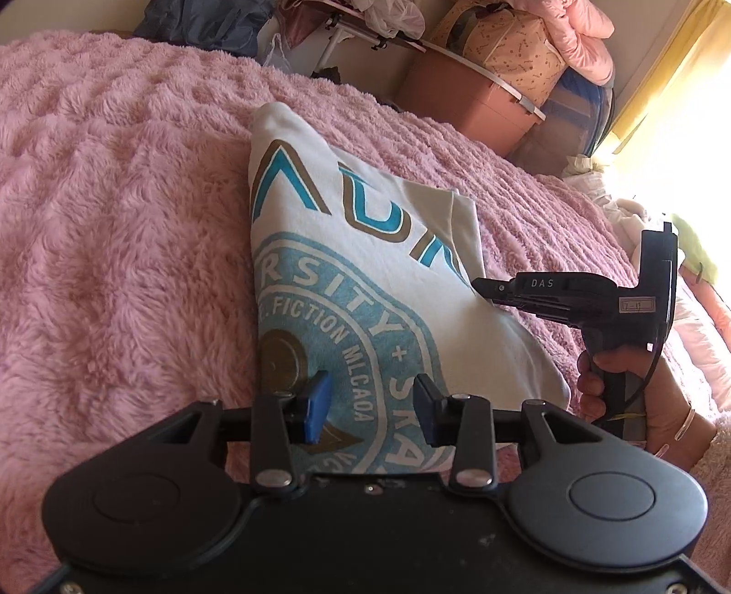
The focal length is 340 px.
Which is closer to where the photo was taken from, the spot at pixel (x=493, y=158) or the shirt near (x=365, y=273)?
shirt near (x=365, y=273)
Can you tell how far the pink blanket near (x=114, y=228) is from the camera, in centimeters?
16.2
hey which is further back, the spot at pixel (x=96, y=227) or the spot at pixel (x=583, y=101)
spot at pixel (x=583, y=101)
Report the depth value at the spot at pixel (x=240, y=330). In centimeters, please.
17.2
